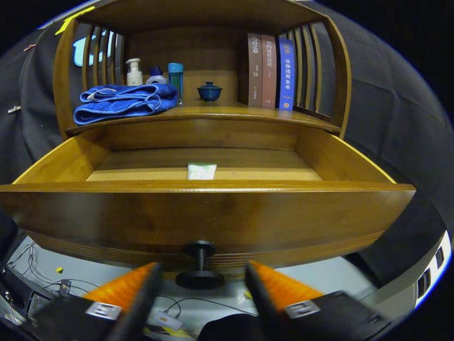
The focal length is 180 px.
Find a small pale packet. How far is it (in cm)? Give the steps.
Location: (201, 171)
Opposite edges: (187, 171), (215, 171)
Size in the image = 215 - 187 = 28 px
Actual size ≈ 4.9 cm
Distance = focal length · actual size / size in the image = 180 · 4.9 / 28 = 31.5 cm
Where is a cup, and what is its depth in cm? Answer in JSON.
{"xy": [210, 92], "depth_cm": 40.4}
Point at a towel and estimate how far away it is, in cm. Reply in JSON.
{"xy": [123, 101], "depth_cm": 24.0}
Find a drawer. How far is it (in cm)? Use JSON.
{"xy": [200, 209], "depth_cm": 12.0}
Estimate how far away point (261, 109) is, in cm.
32.6
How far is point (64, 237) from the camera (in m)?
0.15
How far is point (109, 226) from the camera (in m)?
0.13
